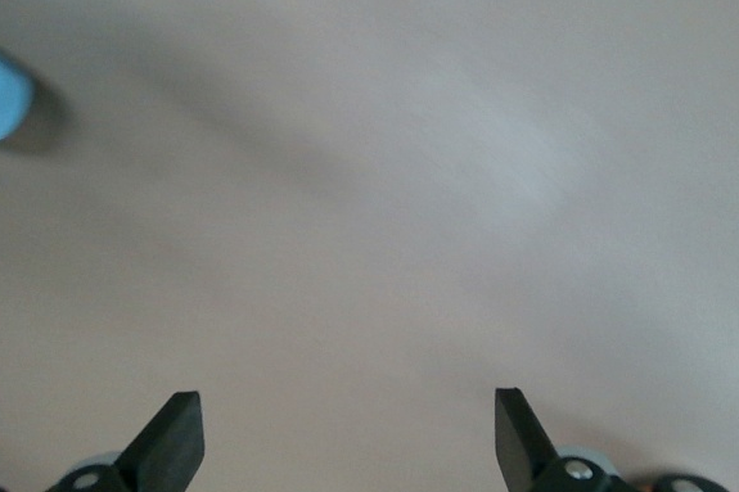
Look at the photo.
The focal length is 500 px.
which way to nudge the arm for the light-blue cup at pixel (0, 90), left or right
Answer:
left
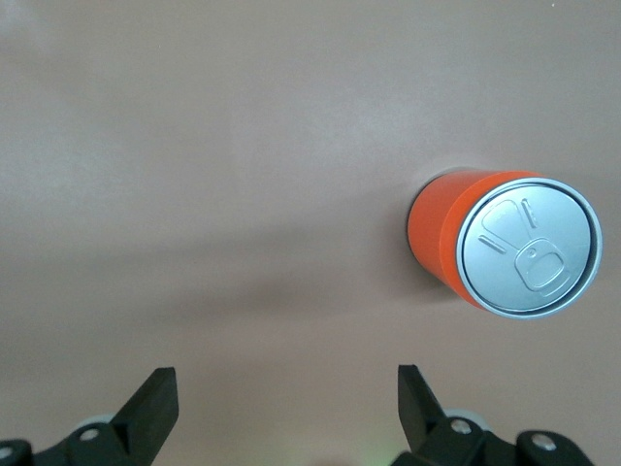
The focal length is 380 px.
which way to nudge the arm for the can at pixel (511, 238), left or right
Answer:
right
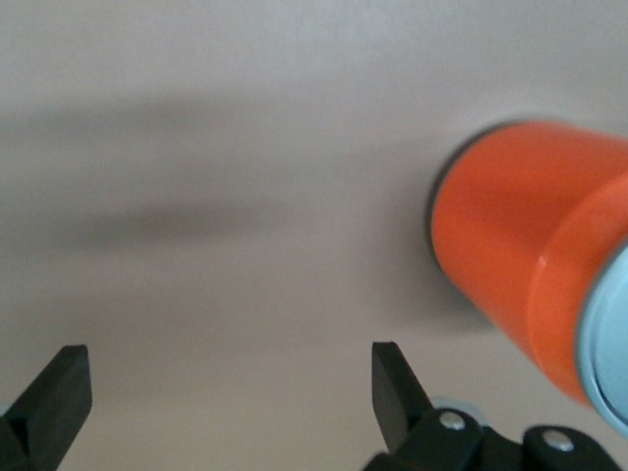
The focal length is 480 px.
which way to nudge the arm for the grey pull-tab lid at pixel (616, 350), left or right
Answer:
right
